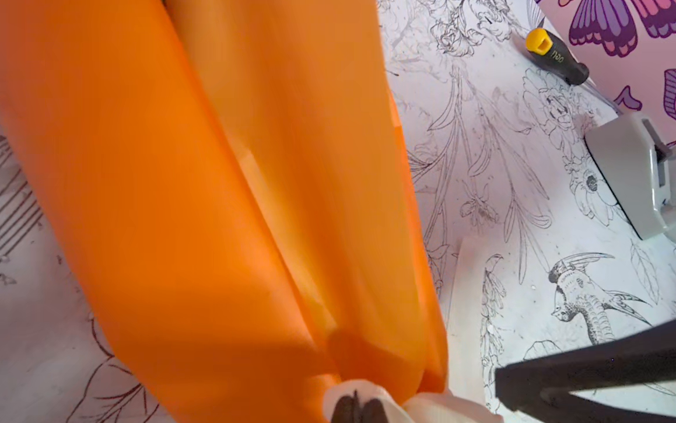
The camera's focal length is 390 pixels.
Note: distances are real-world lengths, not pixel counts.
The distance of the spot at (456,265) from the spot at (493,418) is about 15.4 centimetres.
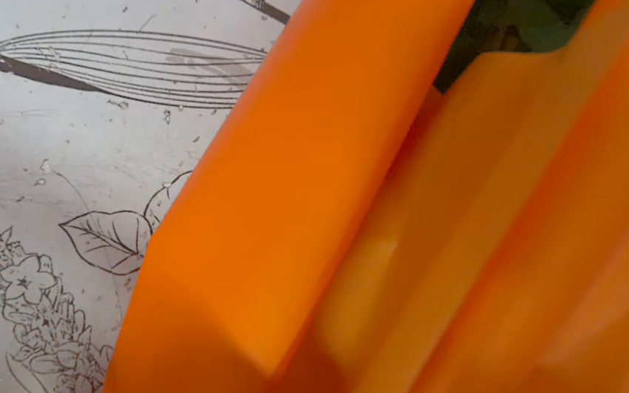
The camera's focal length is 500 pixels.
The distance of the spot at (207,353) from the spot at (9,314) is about 10.4 centimetres.
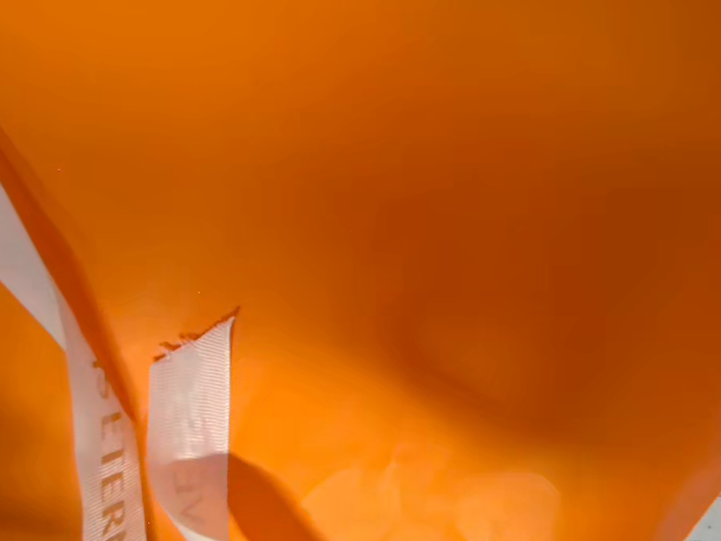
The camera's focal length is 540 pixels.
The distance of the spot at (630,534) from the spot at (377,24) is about 14.9 centimetres.
